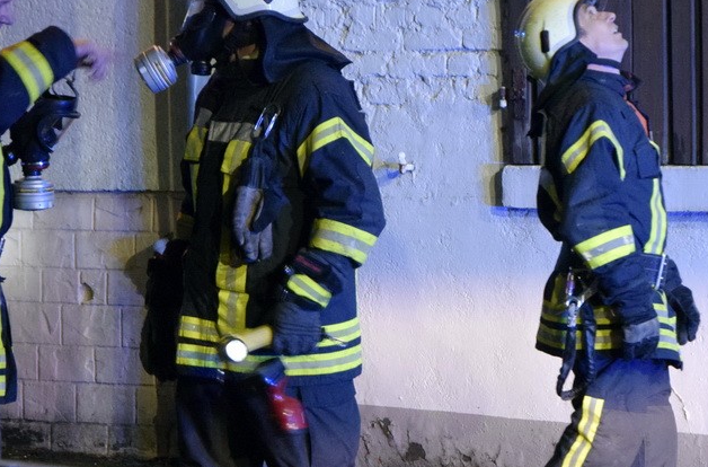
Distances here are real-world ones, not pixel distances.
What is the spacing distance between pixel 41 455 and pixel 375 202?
5.36 m

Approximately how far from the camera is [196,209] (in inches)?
341

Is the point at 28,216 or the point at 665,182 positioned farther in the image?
the point at 28,216

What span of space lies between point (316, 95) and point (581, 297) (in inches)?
44.9

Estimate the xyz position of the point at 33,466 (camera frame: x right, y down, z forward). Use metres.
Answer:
(-0.47, 0.34, 3.93)

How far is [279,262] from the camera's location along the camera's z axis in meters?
8.32

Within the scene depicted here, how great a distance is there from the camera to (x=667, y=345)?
28.5 ft

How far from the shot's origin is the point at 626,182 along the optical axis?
8.57 metres

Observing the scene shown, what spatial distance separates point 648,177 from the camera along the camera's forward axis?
8.73 meters

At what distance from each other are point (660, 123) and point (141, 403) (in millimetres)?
3189

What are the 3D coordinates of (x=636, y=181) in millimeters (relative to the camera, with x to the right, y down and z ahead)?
(901, -167, 8660)

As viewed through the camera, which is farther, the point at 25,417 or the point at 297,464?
the point at 25,417

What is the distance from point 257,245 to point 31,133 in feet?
5.02

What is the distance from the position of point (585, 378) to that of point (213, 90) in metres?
1.55

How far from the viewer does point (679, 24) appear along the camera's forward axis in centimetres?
1078

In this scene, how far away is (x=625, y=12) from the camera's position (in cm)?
1092

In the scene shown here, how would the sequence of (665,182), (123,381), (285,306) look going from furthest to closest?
(123,381) → (665,182) → (285,306)

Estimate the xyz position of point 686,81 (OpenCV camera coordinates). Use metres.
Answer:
(1.32, -0.60, 10.77)

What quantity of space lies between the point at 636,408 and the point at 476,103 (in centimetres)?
303

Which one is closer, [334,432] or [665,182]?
[334,432]

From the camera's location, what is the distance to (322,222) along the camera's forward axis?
26.3 feet

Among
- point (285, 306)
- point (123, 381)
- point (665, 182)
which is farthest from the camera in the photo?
point (123, 381)

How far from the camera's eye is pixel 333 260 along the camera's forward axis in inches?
315
